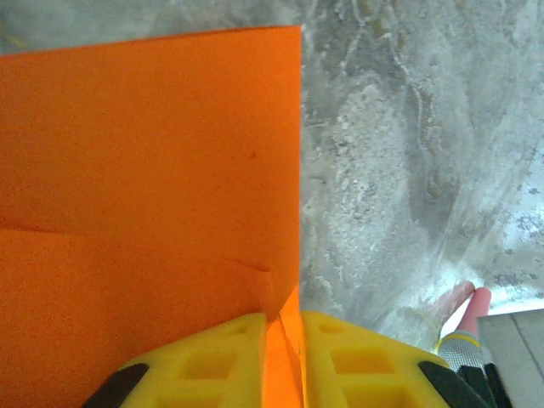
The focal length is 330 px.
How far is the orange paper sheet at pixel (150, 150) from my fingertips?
It's 0.062 m.
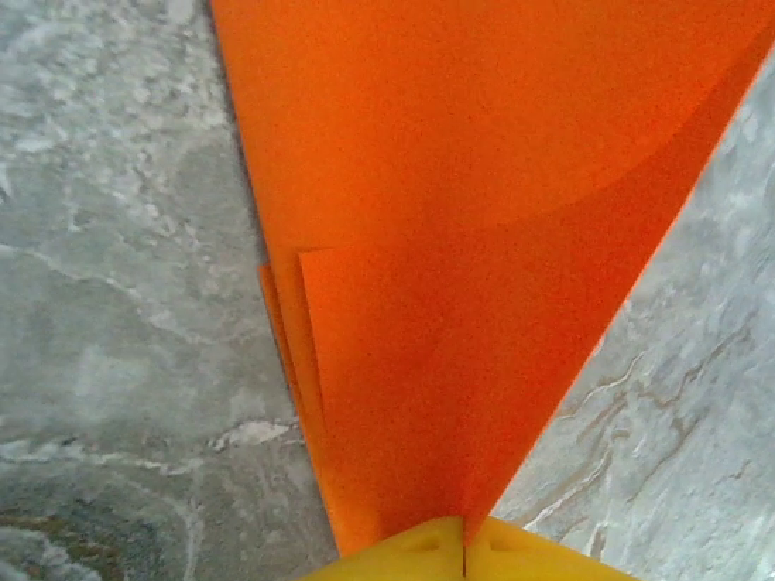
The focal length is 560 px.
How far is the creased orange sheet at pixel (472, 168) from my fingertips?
It's 0.067 m.
